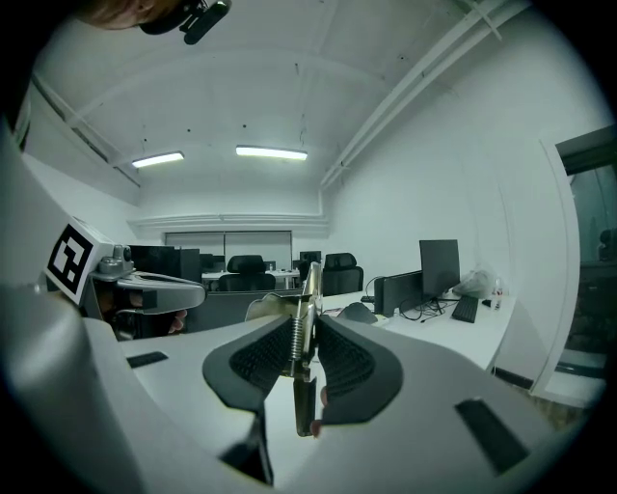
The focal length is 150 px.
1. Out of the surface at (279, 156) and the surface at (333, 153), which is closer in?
The surface at (279, 156).
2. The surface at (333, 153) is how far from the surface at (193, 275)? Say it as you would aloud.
Three hundred thirty-eight centimetres.
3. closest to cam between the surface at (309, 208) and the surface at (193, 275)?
The surface at (193, 275).
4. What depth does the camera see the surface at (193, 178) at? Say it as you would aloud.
Two hundred ninety-eight centimetres.
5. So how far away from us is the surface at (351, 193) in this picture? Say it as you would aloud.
Two hundred ninety-five centimetres.
